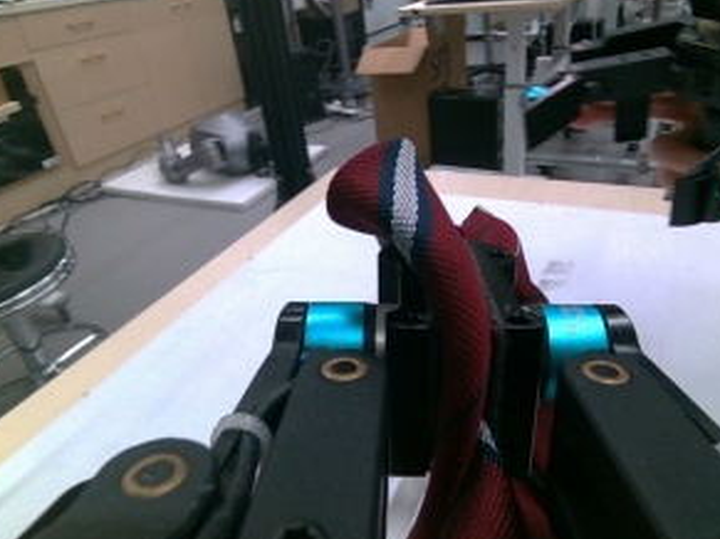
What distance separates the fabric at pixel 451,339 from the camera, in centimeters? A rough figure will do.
Around 7 centimeters.
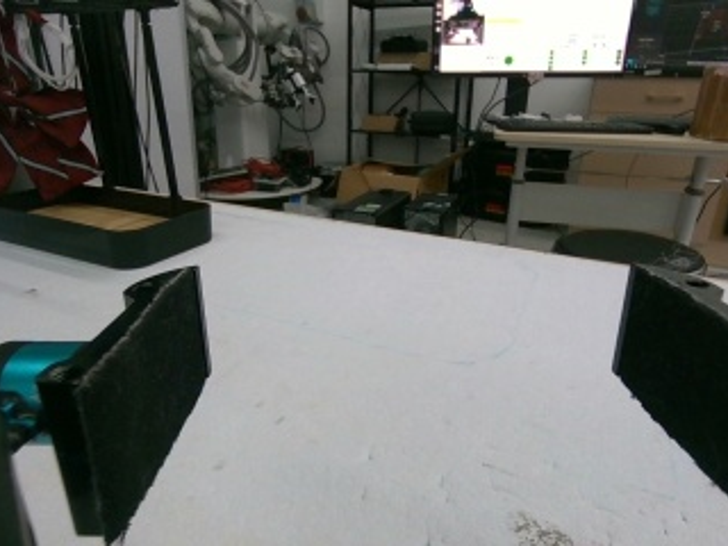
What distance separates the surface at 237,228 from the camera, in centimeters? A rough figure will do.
Around 46 centimeters.
